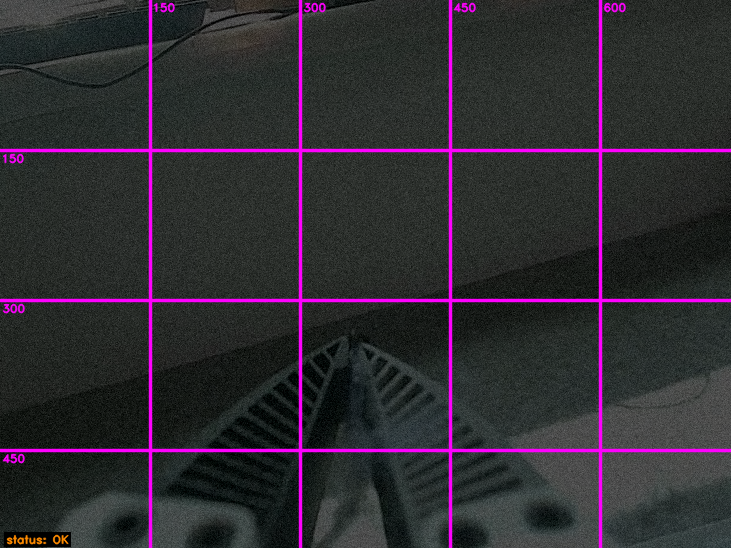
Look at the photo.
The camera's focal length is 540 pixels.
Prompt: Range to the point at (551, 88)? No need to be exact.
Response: 486 mm

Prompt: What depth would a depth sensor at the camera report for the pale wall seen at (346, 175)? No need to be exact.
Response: 470 mm

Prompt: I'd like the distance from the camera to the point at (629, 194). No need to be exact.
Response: 553 mm

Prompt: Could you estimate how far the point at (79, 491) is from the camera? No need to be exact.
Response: 396 mm

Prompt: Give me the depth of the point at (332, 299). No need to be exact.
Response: 512 mm

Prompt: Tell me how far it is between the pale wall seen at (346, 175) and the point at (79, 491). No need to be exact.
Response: 320 mm

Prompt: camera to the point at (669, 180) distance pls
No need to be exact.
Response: 559 mm

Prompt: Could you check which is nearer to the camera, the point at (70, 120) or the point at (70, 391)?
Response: the point at (70, 120)

